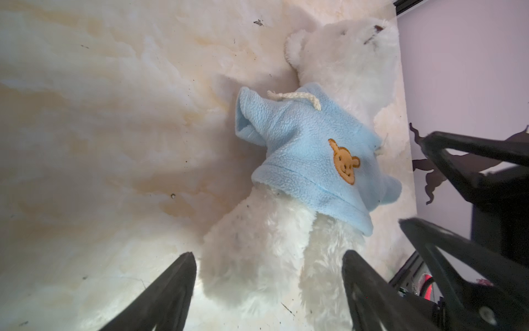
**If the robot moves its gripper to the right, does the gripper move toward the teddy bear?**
yes

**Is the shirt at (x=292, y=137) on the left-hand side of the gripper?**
no

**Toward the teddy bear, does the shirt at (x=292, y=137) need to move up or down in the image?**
up

